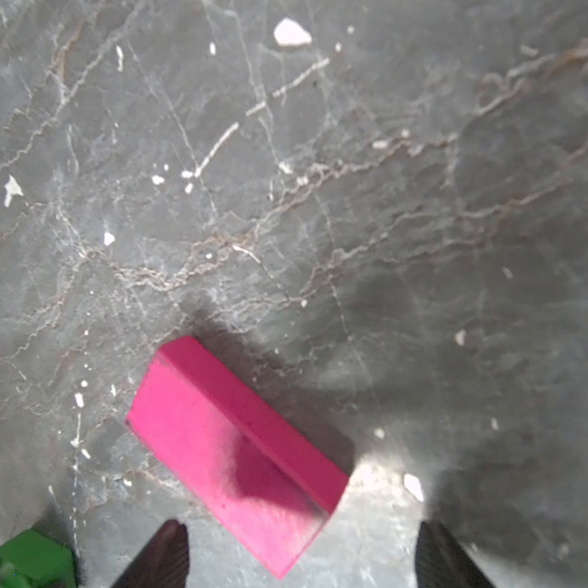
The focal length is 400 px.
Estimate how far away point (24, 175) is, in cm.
13.5
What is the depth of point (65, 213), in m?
0.13
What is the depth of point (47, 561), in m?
0.17
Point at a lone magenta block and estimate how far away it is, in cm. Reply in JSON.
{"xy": [238, 452], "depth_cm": 10.1}
